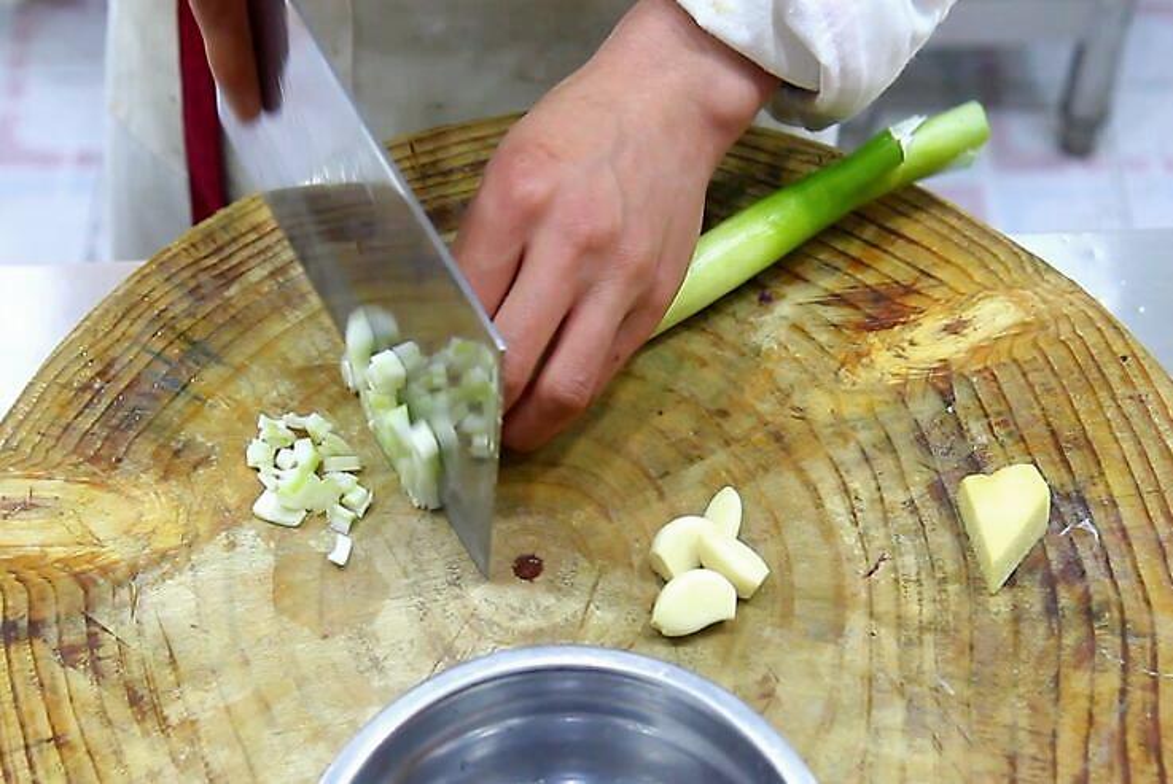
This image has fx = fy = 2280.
Seen from the camera, the spot at pixel (839,16) lies at a depth of 35.2 in.
From the viewpoint of this photo, the green onion stalk near (822,204) is 39.0 in away.
In camera coordinates, the spot at pixel (454,543) has a depth of 35.6 in.
The z-distance from the camera to the spot at pixel (836,442) is 36.7 in.
The depth of the spot at pixel (395,624) is 34.5 in.
